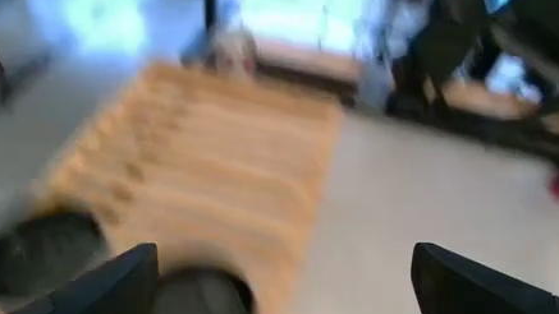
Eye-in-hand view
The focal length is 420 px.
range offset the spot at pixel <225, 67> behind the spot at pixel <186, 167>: 0.28 m
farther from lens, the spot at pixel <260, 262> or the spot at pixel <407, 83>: the spot at pixel <407, 83>
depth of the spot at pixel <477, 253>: 0.59 m
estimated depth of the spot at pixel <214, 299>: 0.32 m
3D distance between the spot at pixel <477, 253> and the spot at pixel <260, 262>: 0.38 m
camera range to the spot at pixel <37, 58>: 2.24 m
